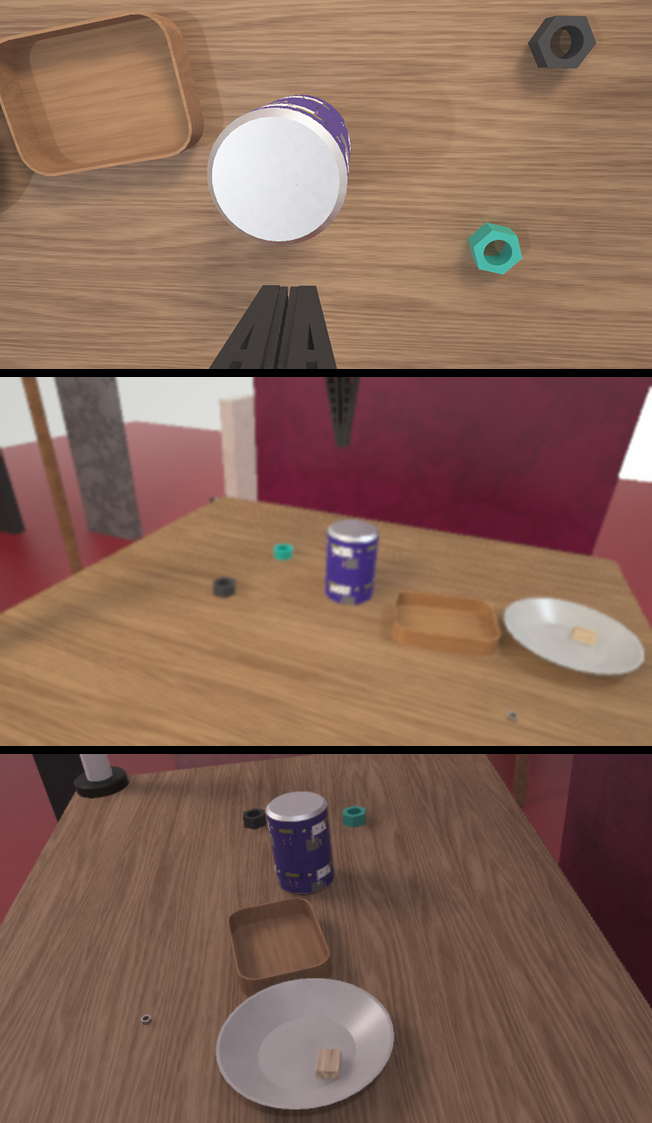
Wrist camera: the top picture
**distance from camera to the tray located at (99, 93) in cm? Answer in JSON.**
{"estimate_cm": 32.6}

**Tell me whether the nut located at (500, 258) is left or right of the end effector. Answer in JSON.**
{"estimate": "right"}

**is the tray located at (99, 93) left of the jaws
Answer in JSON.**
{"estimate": true}

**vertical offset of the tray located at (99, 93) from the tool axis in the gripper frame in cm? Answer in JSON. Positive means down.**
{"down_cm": -3.8}

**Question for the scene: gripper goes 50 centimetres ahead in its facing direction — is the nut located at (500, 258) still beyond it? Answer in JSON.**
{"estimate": false}

